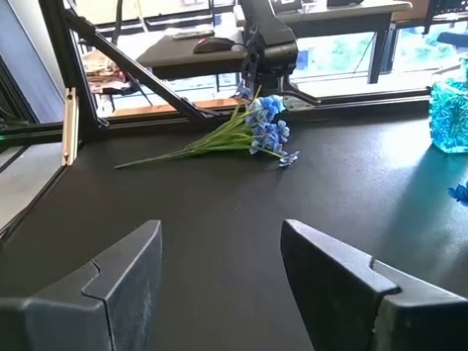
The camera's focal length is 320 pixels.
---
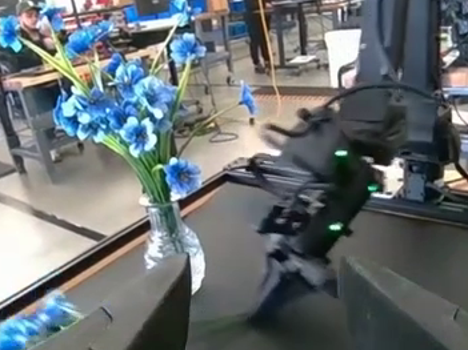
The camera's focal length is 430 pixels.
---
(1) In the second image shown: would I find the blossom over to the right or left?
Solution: left
